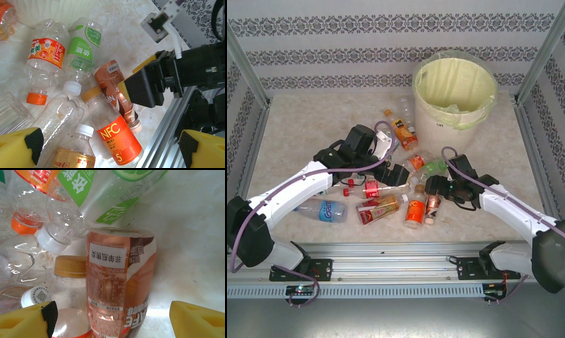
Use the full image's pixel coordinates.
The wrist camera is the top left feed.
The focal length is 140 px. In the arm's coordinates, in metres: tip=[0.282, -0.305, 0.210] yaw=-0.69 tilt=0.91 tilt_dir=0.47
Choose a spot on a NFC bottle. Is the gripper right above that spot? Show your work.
NFC bottle: pixel (112, 129)
Going straight down, the gripper lands at: (66, 135)
Gap right in the image ~ 0.074 m
Gap up in the image ~ 0.011 m
Image right, in the arm's axes = (cos(yaw), sin(yaw)) = (cos(-0.69), sin(-0.69)) = (0.771, -0.637)
Image up, in the arm's axes = (-sin(yaw), cos(yaw)) = (0.637, 0.771)
Move = gap right * image right + gap up * image up = 0.074 * (0.771, -0.637) + 0.011 * (0.637, 0.771) = (0.064, -0.039) m
Target = tip + move = (0.282, -0.305) + (0.064, -0.039) = (0.346, -0.344) m
Length of the move = sqrt(0.064**2 + (-0.039)**2) = 0.075 m
Lined up (within 0.02 m)? 0.075 >= 0.02, so no
